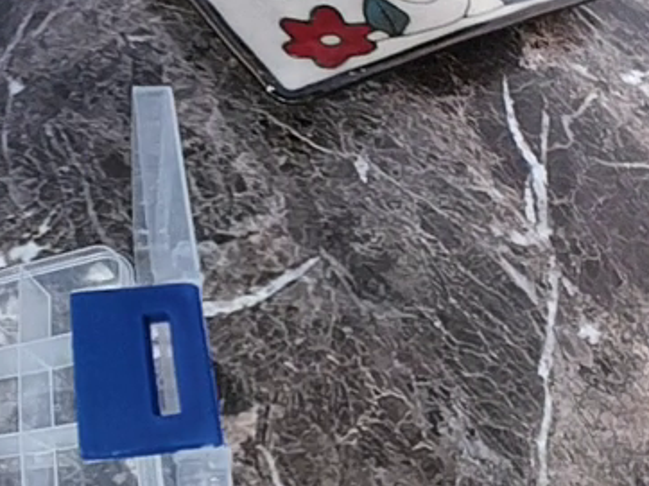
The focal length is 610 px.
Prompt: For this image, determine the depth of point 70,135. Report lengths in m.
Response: About 0.212 m from the camera.

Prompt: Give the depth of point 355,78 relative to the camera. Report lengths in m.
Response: I'd estimate 0.216 m.

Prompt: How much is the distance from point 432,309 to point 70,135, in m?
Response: Estimated: 0.144 m.

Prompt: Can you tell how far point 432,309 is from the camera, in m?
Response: Somewhere near 0.198 m.

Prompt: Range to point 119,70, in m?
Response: Point 119,70 sits about 0.230 m away.

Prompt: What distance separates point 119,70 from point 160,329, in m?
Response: Straight line: 0.175 m.

